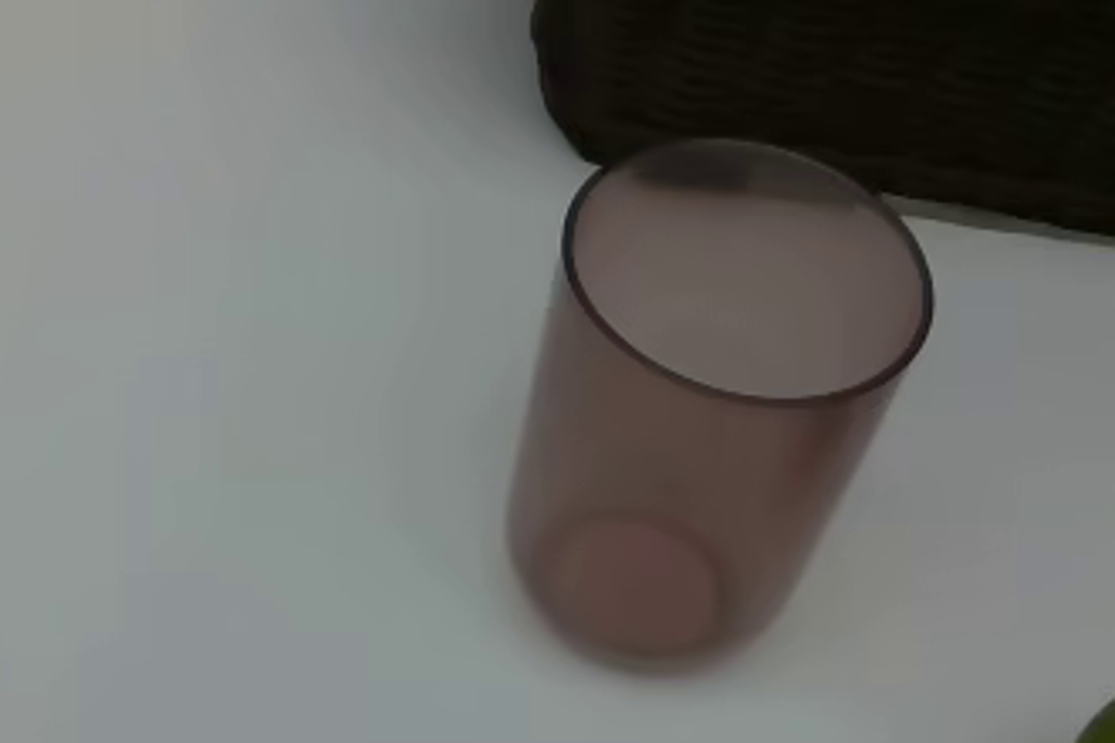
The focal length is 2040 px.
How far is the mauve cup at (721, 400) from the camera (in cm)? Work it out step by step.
Physical size ~ 10.6 cm
Opposite edges: (669, 666), (772, 149)
Size in the image = sqrt((772 - 669)**2 + (666 - 149)**2) = 527 px
Depth = focal length * physical size / size in the image = 2040 * 10.6 / 527 = 41.0 cm
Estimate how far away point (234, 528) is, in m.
0.447
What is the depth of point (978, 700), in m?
0.441
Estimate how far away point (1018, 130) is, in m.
0.498
